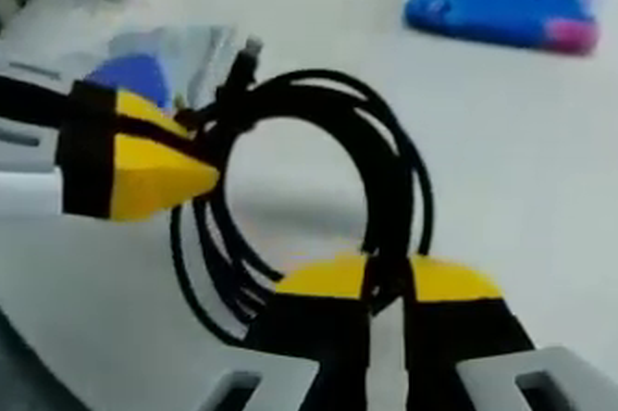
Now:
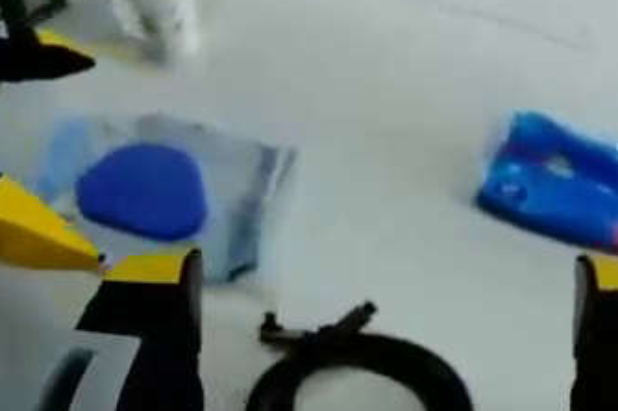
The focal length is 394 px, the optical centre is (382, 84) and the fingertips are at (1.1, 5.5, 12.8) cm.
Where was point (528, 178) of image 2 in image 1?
out of view
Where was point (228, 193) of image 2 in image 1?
[186, 73]
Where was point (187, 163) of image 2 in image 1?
[150, 62]
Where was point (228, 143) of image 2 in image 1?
[185, 34]
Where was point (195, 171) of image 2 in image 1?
[157, 65]
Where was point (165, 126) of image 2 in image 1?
[131, 39]
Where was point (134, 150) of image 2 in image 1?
[108, 66]
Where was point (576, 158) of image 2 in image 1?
out of view
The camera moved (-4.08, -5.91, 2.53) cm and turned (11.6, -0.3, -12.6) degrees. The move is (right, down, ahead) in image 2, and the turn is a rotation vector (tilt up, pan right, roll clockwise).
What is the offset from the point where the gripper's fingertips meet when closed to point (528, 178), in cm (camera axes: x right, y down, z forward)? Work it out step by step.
In image 1: out of view, so can't triangulate
Depth ≈ 24.6 cm
Right of the camera ≈ 9.8 cm
Down from the camera ≈ 6.3 cm
Offset = (right, down, depth) - fingertips = (9.8, 6.3, 24.6) - (1.1, 5.5, 12.8) = (8.7, 0.8, 11.8) cm
Between the fingers? no
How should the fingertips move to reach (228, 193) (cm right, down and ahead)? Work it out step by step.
In image 1: (186, 73)
Lens distortion: too large to triangulate
Depth ≈ 23.6 cm
Right of the camera ≈ -10.0 cm
Down from the camera ≈ 7.1 cm
Offset = (right, down, depth) - fingertips = (-10.0, 7.1, 23.6) - (1.1, 5.5, 12.8) = (-11.1, 1.6, 10.8) cm
Between the fingers? no
